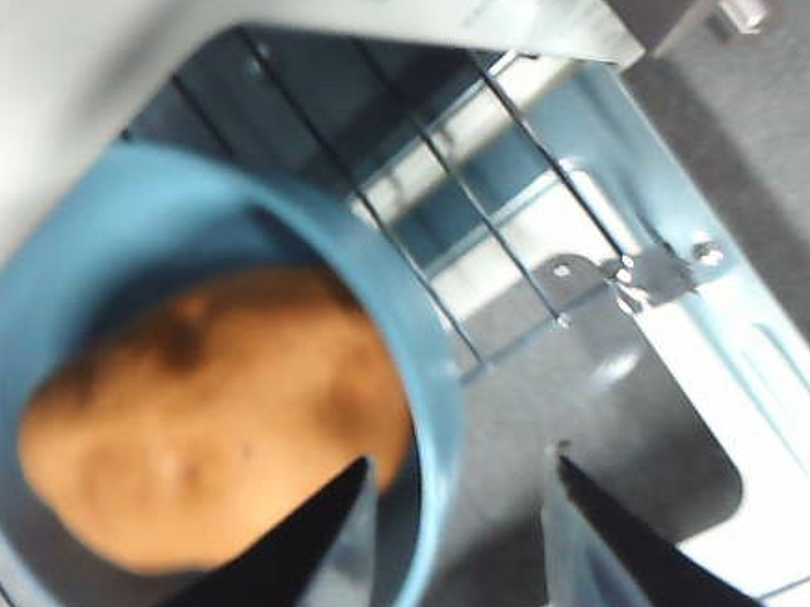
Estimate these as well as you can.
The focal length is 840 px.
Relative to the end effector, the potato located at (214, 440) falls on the left.
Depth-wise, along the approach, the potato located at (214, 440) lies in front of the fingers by 2.8 centimeters.
